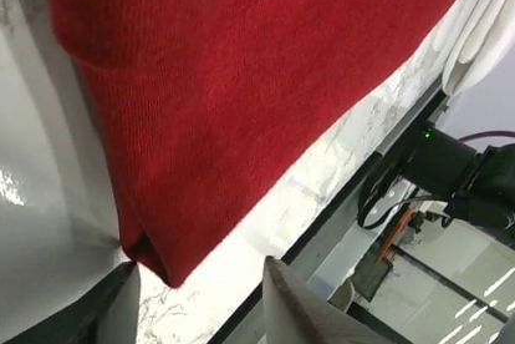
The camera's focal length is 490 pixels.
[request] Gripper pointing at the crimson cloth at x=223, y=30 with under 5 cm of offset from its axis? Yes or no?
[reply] No.
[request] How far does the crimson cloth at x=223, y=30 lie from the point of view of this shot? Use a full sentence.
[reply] Seen from the camera, the crimson cloth at x=223, y=30 lies at a depth of 10.3 cm.
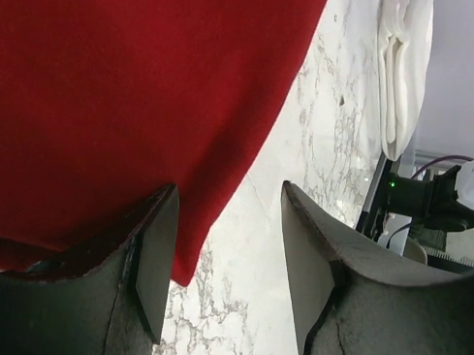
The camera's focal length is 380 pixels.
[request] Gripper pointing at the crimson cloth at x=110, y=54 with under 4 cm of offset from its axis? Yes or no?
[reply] No.
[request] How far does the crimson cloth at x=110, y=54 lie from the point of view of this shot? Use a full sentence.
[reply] Seen from the camera, the crimson cloth at x=110, y=54 lies at a depth of 10.8 cm.
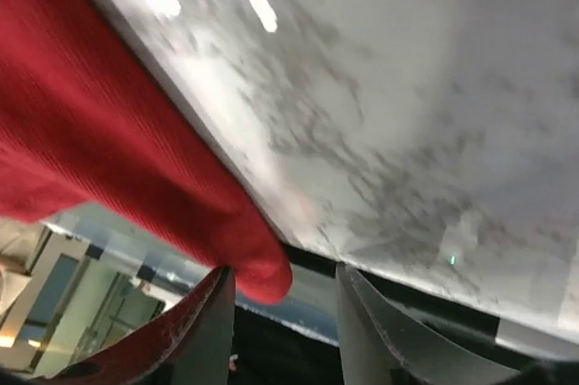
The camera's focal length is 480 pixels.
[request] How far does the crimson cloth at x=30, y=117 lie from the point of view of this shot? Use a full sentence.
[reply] Seen from the camera, the crimson cloth at x=30, y=117 lies at a depth of 8.1 cm.
